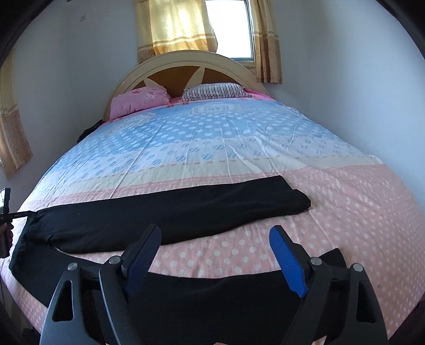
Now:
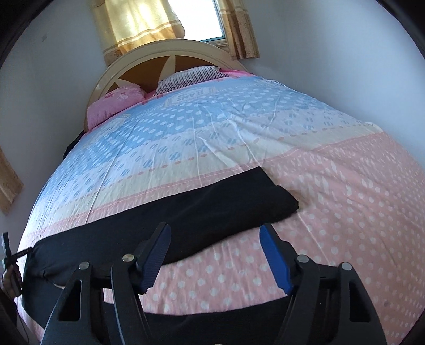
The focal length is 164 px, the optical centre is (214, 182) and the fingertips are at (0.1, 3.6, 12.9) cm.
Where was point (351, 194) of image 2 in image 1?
[350, 203]
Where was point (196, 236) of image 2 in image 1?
[232, 216]
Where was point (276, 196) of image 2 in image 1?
[293, 197]
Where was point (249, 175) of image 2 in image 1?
[271, 180]
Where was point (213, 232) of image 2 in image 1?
[244, 216]
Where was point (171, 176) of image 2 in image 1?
[204, 171]
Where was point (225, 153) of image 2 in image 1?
[252, 162]
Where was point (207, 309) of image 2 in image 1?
[240, 273]
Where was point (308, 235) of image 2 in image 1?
[317, 226]
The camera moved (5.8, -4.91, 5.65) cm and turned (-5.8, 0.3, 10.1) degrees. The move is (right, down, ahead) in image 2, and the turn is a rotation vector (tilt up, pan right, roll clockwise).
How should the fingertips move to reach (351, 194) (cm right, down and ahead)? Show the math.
Match in image 1: (350, 203)
Lens distortion: too large to triangulate
Depth ≈ 18.9 cm
Right of the camera ≈ 21.4 cm
Down from the camera ≈ 1.8 cm
From the fingertips = (right, down, depth) - fingertips = (21.4, 1.8, 18.9) - (0.1, 3.6, 12.9) = (21.3, -1.8, 6.0) cm
Between the fingers? no
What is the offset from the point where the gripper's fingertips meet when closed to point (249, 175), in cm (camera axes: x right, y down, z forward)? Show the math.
Match in image 1: (271, 180)
Lens distortion: small
With the camera's turn undone = (271, 180) rotated by (5.8, -0.3, -10.1) degrees = (268, 153)
Disparity in y = 153 - 175 = -22 px
Pixels from centre = 153 - 182 = -29 px
Depth = (focal length * move down - pixels from centre * move ahead) / disparity = (164 * (-4.91) - (-29) * 5.65) / (-22) = (-805.24 - (-163.85)) / (-22) = -641.39 / (-22) = 29.2 cm
Right of the camera = (x - centre x) * depth / focal length = (249 - 214) * 29.2 / 164 = 6.2 cm
Down from the camera = (y - centre y) * depth / focal length = (175 - 182) * 29.2 / 164 = -1.2 cm
From the fingertips = (right, down, depth) - fingertips = (6.2, -1.2, 29.2) - (0.1, 3.6, 12.9) = (6.1, -4.8, 16.3) cm
Between the fingers? no
